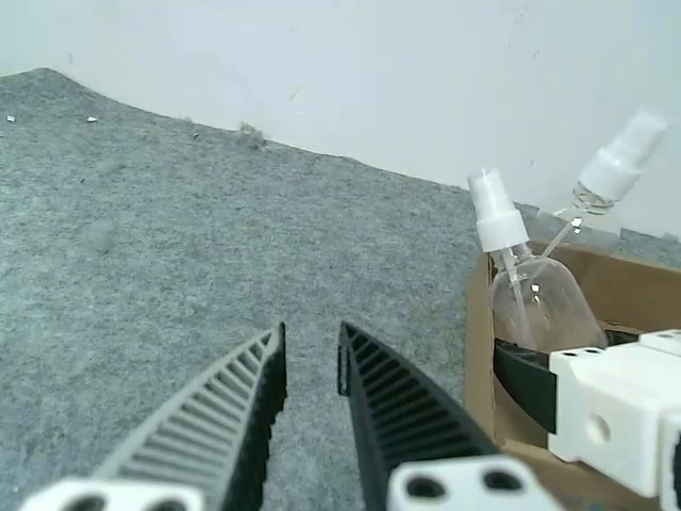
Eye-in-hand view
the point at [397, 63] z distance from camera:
16.3 inches
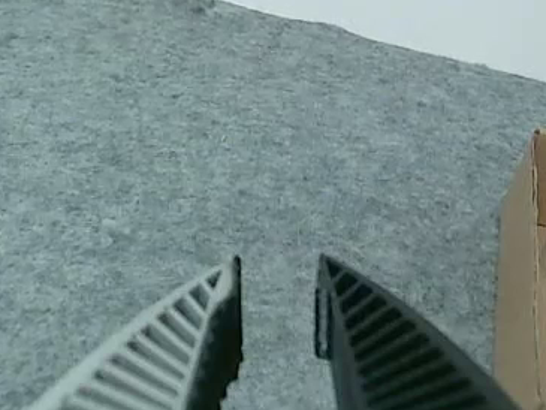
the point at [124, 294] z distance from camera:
10.7 inches
